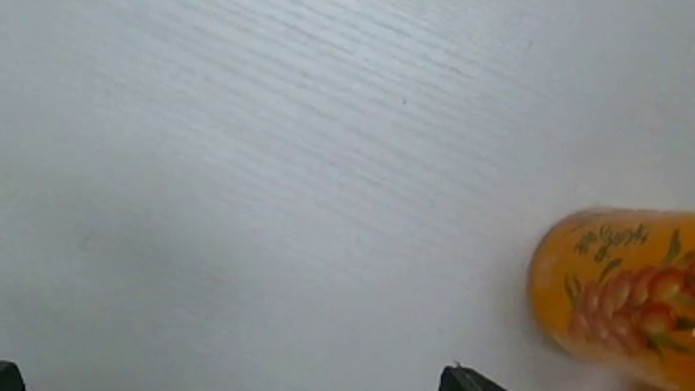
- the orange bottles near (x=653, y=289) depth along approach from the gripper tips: 3 in.
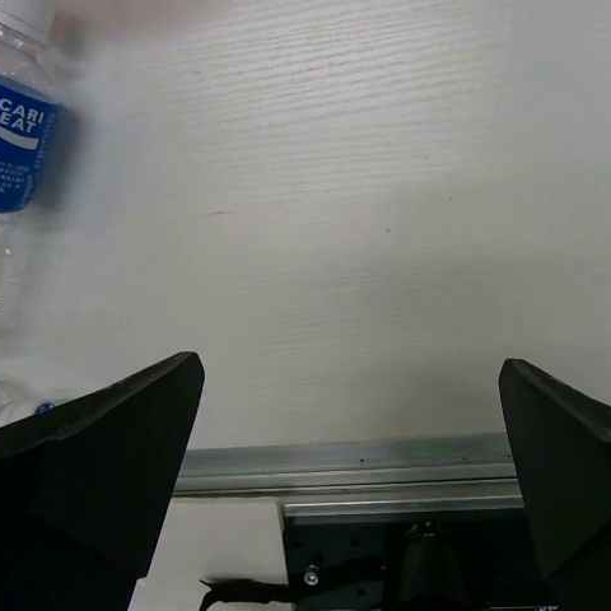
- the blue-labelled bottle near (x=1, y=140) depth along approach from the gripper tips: 6 in.
